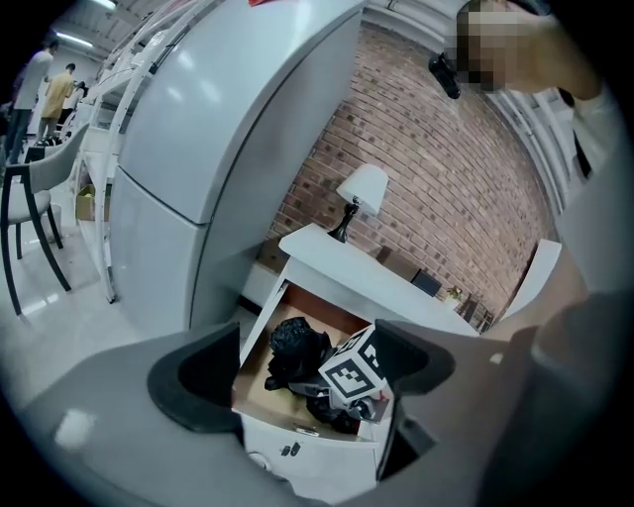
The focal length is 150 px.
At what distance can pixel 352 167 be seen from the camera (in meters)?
0.752

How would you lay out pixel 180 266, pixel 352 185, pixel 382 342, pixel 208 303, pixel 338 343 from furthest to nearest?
1. pixel 352 185
2. pixel 208 303
3. pixel 338 343
4. pixel 180 266
5. pixel 382 342

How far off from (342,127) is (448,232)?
0.924 m

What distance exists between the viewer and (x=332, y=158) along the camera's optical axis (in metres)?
0.749

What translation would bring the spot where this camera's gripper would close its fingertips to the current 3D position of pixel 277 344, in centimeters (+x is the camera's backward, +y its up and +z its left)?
(-13.2, -11.4, 7.5)

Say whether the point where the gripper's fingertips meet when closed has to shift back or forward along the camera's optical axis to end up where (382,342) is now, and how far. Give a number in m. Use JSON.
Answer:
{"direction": "back", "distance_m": 0.041}

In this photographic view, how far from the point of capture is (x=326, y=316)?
443 mm

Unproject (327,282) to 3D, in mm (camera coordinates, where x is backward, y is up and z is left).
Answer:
(-315, -67, -26)

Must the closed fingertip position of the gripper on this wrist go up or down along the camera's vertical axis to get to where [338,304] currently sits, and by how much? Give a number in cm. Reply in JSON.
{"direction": "down", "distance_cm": 7.0}

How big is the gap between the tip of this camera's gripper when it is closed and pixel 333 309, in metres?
0.344

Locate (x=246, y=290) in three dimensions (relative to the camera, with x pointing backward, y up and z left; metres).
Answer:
(-0.948, -0.266, 0.468)

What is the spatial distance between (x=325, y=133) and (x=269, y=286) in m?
0.991

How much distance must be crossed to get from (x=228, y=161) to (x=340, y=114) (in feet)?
2.695

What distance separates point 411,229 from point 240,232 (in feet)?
2.956

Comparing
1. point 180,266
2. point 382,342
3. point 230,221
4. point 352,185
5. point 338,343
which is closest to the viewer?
point 382,342

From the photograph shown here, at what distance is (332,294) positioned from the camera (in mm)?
326

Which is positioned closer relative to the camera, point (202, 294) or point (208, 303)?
point (202, 294)

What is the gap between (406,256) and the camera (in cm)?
85.0

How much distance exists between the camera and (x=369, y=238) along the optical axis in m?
0.842

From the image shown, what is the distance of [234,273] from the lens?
0.620 meters

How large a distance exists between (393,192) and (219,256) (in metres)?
0.895

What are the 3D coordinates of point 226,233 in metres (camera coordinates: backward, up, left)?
(-0.388, 0.053, 0.252)

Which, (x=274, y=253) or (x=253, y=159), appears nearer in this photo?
(x=253, y=159)

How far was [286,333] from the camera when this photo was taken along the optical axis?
25.0 cm

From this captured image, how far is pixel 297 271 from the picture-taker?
32.0cm

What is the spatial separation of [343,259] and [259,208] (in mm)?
358

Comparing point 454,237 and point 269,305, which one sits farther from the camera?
point 454,237
